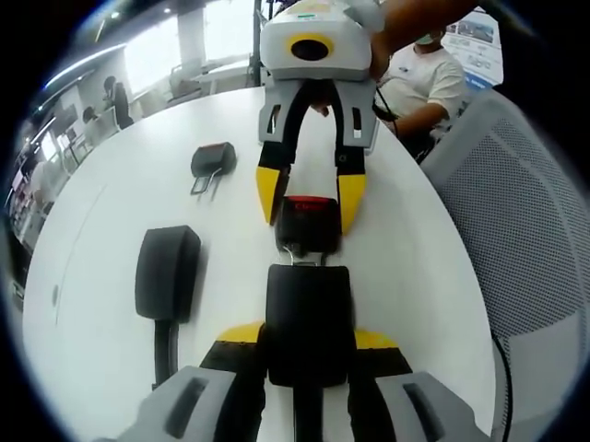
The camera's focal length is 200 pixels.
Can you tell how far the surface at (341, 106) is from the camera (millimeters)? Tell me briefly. Depth: 132 millimetres.
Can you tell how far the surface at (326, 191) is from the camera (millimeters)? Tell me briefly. Depth: 201 millimetres.
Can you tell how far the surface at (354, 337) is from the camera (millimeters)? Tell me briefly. Depth: 93 millimetres.
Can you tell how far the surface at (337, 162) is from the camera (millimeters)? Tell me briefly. Depth: 144 millimetres.
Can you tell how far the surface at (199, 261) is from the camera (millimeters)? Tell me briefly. Depth: 151 millimetres.
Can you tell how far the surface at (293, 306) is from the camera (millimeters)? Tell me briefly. Depth: 103 millimetres.
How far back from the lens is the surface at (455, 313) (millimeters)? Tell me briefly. About 126 millimetres.
